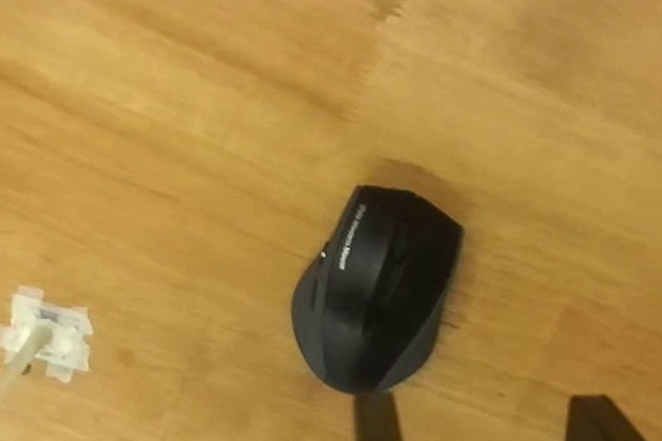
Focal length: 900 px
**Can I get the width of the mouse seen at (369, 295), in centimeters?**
Close to 6.6 cm.

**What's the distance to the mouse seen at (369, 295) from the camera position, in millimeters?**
The mouse seen at (369, 295) sits about 400 mm away.

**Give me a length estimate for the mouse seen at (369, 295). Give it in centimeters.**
Probably 9.6 cm.

